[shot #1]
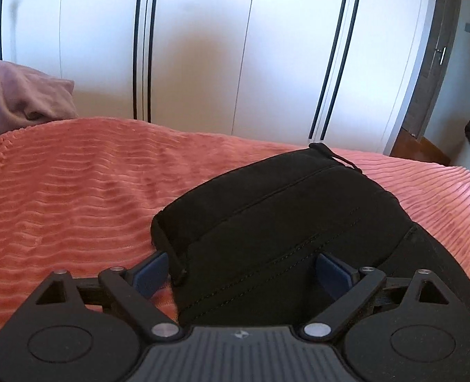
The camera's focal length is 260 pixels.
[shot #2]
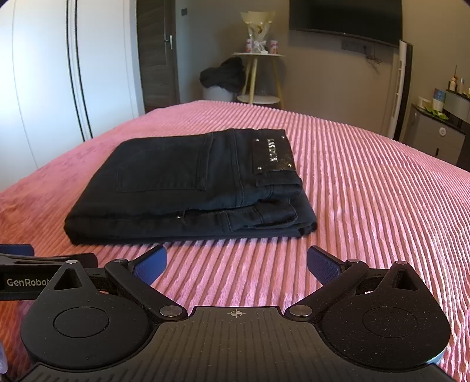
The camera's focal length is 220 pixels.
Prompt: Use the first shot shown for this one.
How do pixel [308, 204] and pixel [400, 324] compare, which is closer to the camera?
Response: It's pixel [400, 324].

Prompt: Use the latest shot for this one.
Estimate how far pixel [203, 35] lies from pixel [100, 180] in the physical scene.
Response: It comes to 213.9 centimeters.

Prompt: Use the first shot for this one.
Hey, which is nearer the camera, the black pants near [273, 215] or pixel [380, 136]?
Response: The black pants near [273, 215] is closer to the camera.

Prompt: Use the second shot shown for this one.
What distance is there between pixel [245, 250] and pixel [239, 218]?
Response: Roughly 3.6 centimeters in a straight line.

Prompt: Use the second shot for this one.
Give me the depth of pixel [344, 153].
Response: Maybe 45.8 centimeters.

